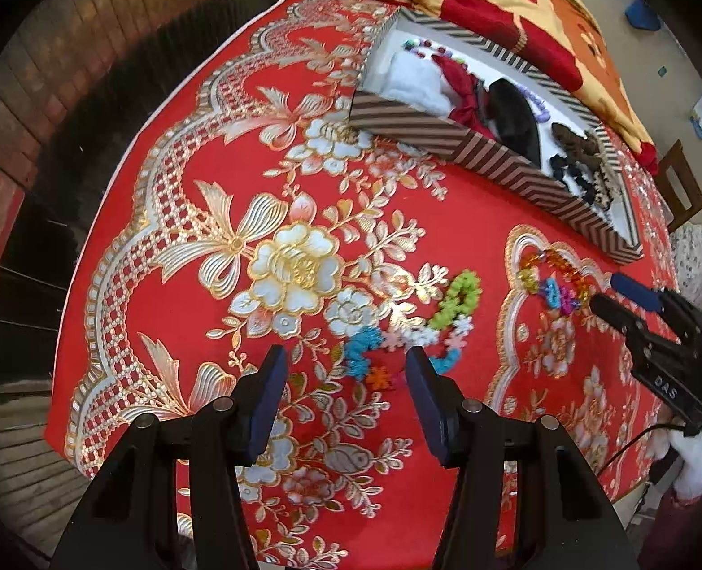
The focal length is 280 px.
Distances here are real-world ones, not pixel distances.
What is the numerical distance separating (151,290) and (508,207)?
0.26m

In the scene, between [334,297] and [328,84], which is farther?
[328,84]

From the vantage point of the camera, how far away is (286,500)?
0.12 m

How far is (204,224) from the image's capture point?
0.15 m

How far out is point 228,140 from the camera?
16.4cm

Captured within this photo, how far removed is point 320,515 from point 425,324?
13.2 cm

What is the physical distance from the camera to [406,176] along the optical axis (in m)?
0.17

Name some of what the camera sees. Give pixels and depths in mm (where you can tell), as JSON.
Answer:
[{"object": "red tablecloth", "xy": [179, 281], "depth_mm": 140}, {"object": "striped tray", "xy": [493, 162], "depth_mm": 164}, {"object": "flower-bead bracelet", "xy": [421, 336]}]

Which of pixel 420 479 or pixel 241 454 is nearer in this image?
pixel 241 454

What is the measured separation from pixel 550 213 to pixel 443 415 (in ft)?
0.70

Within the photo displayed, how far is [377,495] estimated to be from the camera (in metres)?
0.13

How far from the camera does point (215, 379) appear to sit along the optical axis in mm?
131

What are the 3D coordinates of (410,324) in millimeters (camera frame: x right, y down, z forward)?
(33, 22, 152)

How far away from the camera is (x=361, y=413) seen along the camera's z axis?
13.9 centimetres

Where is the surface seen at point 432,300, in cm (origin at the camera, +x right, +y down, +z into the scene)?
(4.8, 0.9, 15.8)

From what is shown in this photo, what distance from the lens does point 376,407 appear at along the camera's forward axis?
0.14 metres

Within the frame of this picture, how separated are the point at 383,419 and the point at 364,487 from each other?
4.4 centimetres

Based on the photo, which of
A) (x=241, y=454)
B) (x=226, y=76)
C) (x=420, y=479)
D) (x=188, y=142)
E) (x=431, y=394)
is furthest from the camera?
(x=226, y=76)
